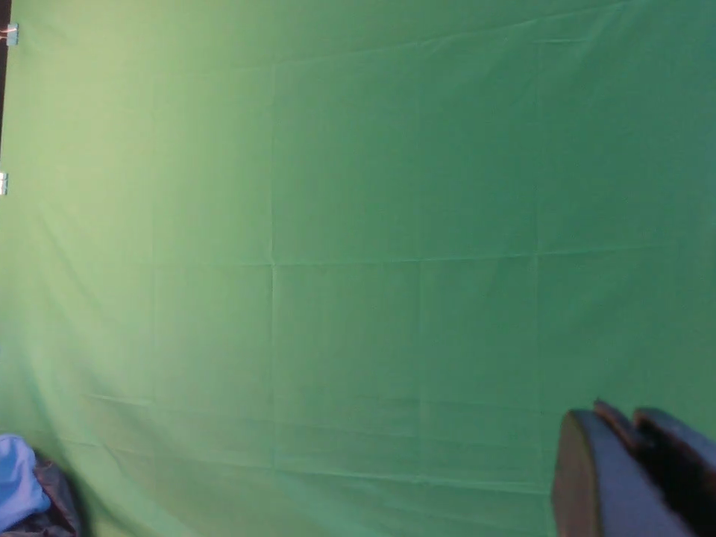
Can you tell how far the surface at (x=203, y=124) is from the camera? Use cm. It's roughly 91.0 centimeters from the lens.
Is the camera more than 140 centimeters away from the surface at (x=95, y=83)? No.
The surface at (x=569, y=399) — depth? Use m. It's roughly 0.721 meters from the lens.
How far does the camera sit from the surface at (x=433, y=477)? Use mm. It's 781 millimeters away.
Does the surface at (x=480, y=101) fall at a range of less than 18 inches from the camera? No.
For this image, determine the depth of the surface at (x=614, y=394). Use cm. Approximately 70.4 centimeters.
